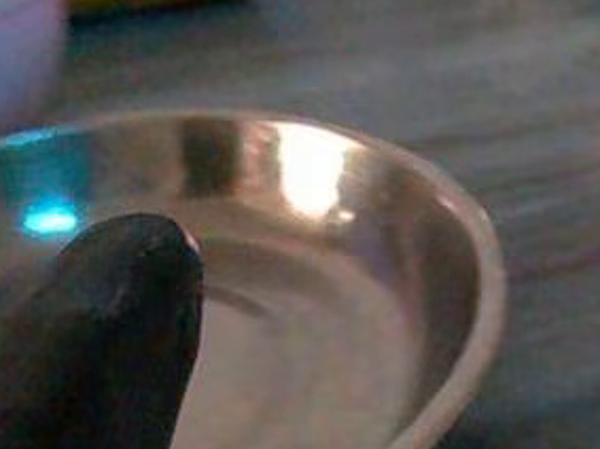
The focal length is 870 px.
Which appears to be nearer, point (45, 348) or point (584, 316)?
point (45, 348)

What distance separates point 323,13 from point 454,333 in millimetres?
275

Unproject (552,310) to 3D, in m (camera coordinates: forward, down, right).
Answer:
(0.204, 0.021, 0.062)

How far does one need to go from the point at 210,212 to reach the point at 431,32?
0.192 m

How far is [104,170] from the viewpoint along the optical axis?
0.781 ft

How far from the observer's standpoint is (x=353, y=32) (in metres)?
0.389

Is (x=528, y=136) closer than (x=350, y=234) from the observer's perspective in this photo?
No

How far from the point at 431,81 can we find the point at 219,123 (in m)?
0.125

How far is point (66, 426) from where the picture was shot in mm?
69

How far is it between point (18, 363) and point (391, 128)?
0.238 m

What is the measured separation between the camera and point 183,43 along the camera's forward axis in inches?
15.30

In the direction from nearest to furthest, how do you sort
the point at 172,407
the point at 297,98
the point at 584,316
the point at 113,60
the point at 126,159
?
1. the point at 172,407
2. the point at 584,316
3. the point at 126,159
4. the point at 297,98
5. the point at 113,60

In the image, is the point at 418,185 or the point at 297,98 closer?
the point at 418,185

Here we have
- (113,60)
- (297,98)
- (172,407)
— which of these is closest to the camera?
(172,407)

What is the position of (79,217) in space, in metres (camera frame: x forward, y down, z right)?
(0.236, -0.002, -0.057)

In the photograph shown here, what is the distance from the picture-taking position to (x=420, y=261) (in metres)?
0.196

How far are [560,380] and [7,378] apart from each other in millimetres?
140

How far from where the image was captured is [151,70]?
1.182ft

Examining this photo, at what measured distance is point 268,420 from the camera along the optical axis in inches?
6.95

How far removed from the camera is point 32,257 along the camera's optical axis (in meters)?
0.228

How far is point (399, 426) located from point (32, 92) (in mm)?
148

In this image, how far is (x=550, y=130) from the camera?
290 mm

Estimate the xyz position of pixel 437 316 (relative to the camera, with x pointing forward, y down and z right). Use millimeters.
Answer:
(182, 20, 30)
